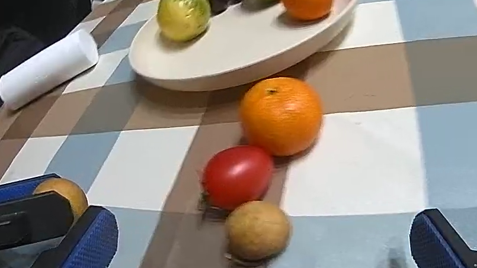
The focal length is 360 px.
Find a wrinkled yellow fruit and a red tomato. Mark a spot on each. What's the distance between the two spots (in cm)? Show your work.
Wrinkled yellow fruit: pixel (257, 226), depth ≈ 13.4 cm
Red tomato: pixel (237, 175), depth ≈ 15.6 cm
Difference in the image plane ≈ 1.8 cm
Depth difference = 15.6 - 13.4 = 2.2 cm
Distance = sqrt(difference in the image plane^2 + depth difference^2) = sqrt(1.8^2 + 2.2^2) = 2.8 cm
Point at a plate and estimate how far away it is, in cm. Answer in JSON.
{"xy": [250, 42], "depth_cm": 28.2}
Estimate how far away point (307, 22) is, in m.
0.276
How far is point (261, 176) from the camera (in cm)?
16.0
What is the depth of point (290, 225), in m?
0.141
